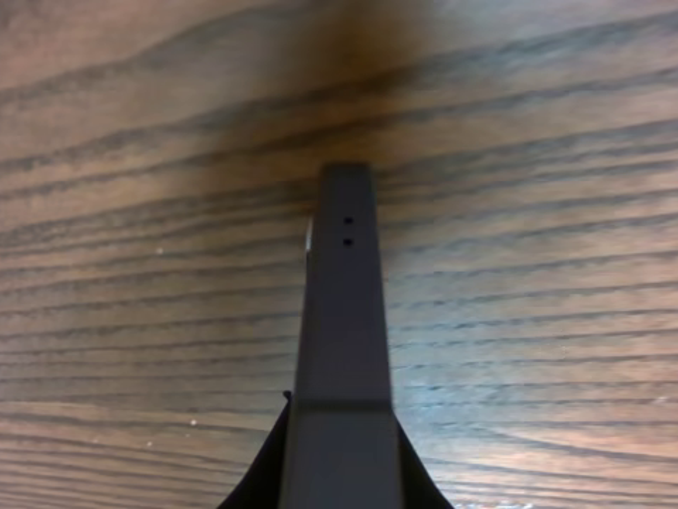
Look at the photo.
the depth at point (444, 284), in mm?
116 mm
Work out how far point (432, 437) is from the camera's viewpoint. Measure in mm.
136 mm
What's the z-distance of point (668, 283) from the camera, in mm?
109 mm
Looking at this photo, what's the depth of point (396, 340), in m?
0.12 m
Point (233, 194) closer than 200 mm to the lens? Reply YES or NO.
YES
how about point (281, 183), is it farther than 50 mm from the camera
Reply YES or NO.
YES
